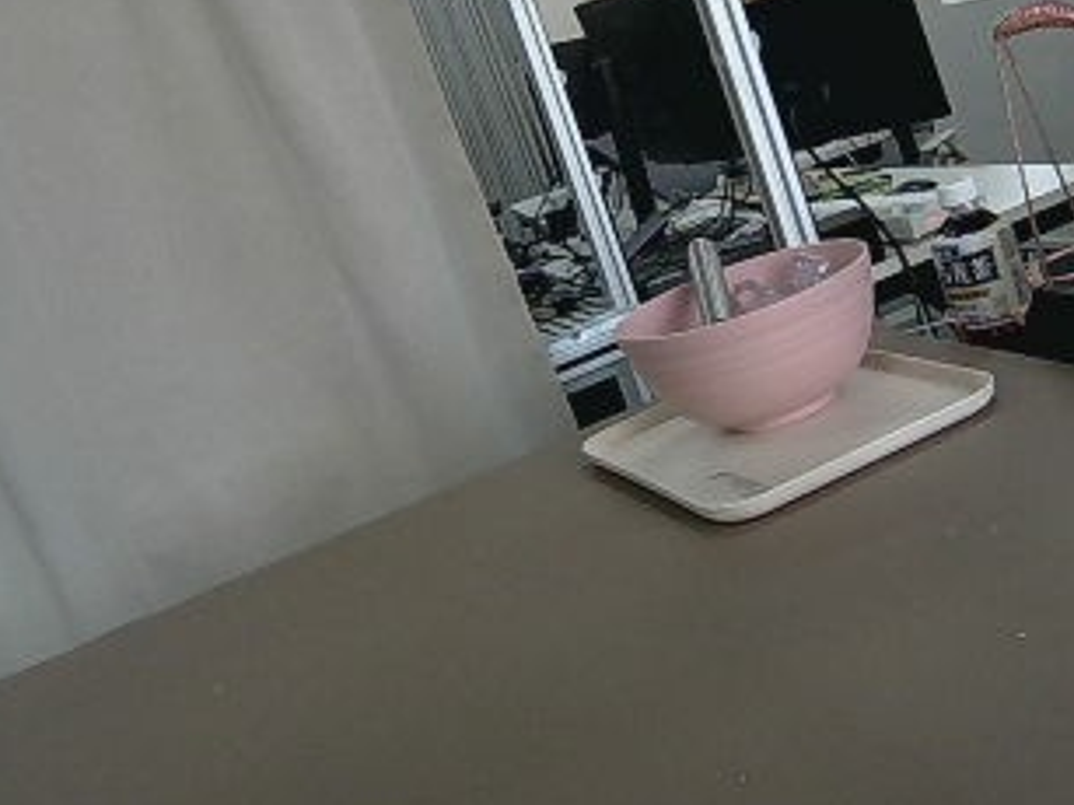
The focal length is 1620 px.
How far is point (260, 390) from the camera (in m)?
1.844
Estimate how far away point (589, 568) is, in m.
1.011
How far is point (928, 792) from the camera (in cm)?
62.6
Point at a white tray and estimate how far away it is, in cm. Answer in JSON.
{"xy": [725, 477], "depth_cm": 108.5}
